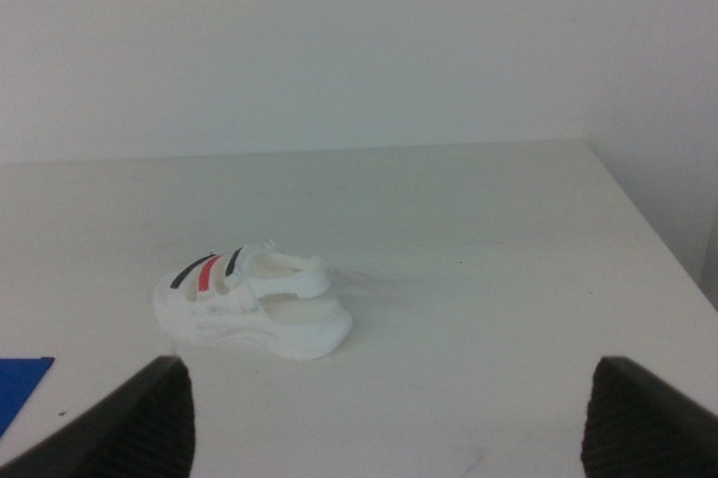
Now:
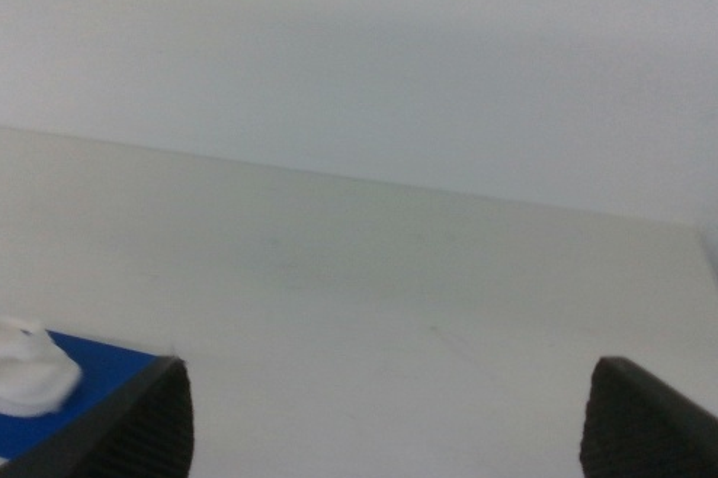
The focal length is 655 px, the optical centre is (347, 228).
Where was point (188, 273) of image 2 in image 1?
[45, 276]
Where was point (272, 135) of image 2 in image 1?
[129, 130]
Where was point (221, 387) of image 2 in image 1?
[87, 374]
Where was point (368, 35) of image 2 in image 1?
[207, 2]
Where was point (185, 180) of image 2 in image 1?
[40, 194]
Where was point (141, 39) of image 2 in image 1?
out of view
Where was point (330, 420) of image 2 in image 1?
[215, 380]
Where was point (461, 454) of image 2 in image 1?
[362, 380]
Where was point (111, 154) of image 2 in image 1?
out of view
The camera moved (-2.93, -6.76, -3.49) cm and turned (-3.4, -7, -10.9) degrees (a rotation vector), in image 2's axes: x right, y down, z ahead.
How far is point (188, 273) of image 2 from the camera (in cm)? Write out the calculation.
Match in image 1: (45, 276)
Lens distortion: small
Corrected for the turn = (45, 276) rotated by (3.4, 7, 10.9) degrees = (137, 188)
Shift in y = 188 − 273 = -85 px
Pixels from centre = 188 − 228 = -40 px
Depth = (focal length × move down − pixels from centre × move ahead) ÷ shift = (655 × (-6.76) − (-40) × (-3.49)) ÷ (-85) = (-4427.8 − 139.6) ÷ (-85) = -4567.4 ÷ (-85) = 53.7 cm
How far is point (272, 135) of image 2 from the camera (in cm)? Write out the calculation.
Match in image 1: (129, 130)
Lens distortion: small
Corrected for the turn = (129, 130) rotated by (3.4, 7, 10.9) degrees = (238, 62)
Shift in y = 62 − 135 = -73 px
Pixels from centre = 62 − 228 = -166 px
Depth = (focal length × move down − pixels from centre × move ahead) ÷ shift = (655 × (-6.76) − (-166) × (-3.49)) ÷ (-73) = (-4427.8 − 579.34) ÷ (-73) = -5007.14 ÷ (-73) = 68.6 cm
